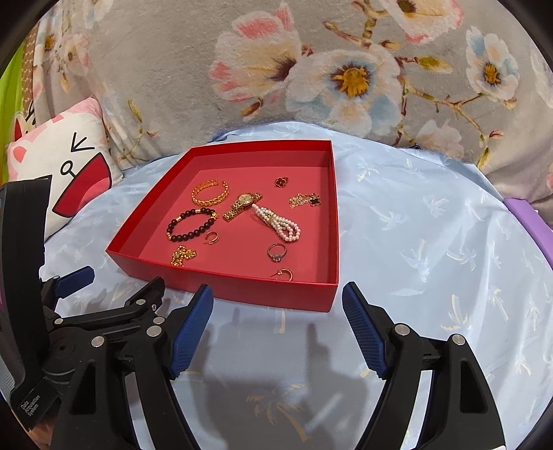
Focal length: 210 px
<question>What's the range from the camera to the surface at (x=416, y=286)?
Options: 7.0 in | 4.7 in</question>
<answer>7.0 in</answer>
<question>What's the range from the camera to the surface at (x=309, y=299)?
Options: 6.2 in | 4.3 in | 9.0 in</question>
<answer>6.2 in</answer>
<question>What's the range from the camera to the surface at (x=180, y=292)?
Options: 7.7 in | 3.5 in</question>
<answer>7.7 in</answer>
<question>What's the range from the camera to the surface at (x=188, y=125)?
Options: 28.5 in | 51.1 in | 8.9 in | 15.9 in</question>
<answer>15.9 in</answer>
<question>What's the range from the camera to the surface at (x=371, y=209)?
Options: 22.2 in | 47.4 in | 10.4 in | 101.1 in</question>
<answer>10.4 in</answer>
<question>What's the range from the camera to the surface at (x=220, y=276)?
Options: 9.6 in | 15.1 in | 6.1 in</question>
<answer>6.1 in</answer>
